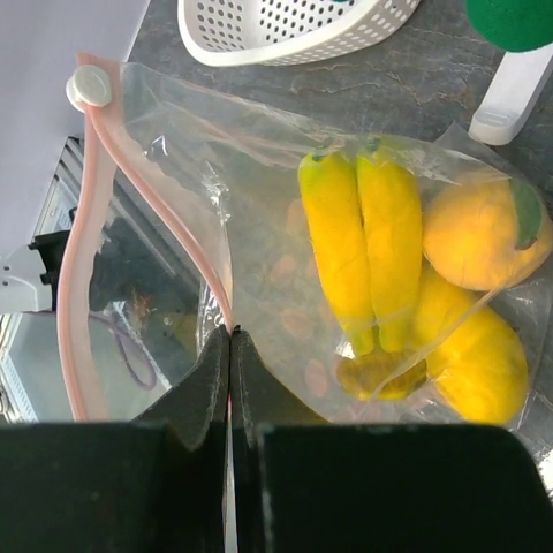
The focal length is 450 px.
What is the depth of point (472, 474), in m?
0.031
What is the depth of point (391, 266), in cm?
26.8
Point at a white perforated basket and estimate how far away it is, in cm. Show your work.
Location: (225, 33)
Opposite edges: (181, 33), (393, 33)
Apparent size = 393 − 181 = 212 px
True size ≈ 19.6 cm
Distance from the camera = focal length × true size / apparent size = 450 × 19.6 / 212 = 41.6 cm
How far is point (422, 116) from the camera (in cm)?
37.1
